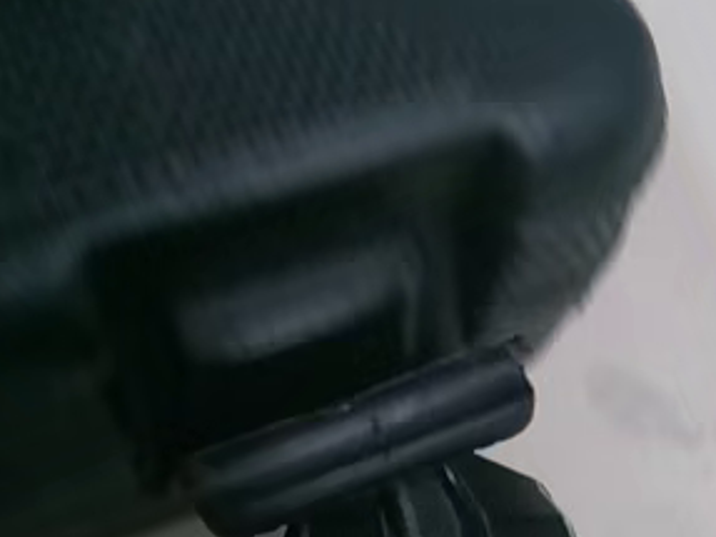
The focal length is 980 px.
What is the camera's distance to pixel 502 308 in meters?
0.079

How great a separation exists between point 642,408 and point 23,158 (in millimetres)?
108

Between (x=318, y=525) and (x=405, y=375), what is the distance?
0.013 metres

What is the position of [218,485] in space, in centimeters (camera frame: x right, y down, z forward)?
(-1.0, 1.6, 7.0)

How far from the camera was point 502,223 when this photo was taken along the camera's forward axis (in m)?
0.074

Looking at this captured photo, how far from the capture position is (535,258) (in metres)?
0.078

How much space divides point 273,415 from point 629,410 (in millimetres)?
88

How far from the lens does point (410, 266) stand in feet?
0.235

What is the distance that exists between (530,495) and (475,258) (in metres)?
0.020

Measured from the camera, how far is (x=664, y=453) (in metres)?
0.142

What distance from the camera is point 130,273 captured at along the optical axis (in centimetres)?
6.5

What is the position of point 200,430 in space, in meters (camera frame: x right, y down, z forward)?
(-0.012, 0.012, 0.072)

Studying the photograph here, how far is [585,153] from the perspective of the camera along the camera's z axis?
0.244 ft

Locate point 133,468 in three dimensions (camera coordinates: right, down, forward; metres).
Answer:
(-0.018, 0.016, 0.078)

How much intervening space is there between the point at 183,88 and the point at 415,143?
16mm

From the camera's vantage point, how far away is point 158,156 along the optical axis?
0.066 meters

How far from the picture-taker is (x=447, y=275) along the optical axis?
2.89 inches

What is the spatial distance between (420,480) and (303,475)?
0.010 m
